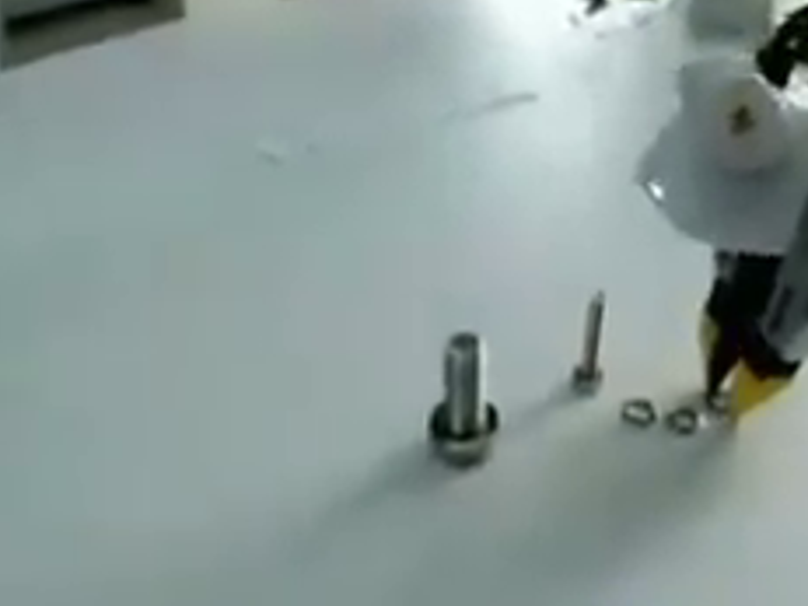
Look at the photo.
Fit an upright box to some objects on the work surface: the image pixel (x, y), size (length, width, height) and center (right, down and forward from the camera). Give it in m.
large metal bolt: [463, 422]; [0.030, 0.022, 0.067]; [0.028, 0.052, 0.352] m

